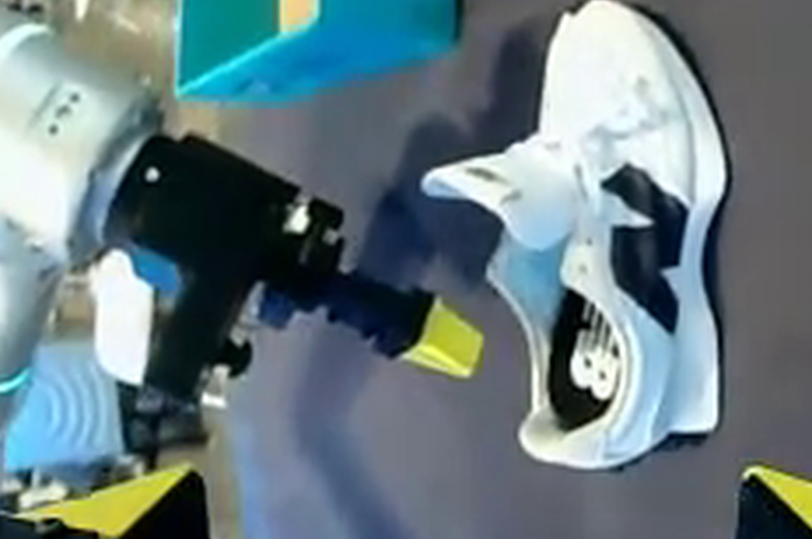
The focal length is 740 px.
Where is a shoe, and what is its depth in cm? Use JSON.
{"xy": [621, 232], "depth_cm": 40.6}
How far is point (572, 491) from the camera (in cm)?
53.5
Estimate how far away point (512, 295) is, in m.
0.431
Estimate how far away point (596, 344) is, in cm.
43.7
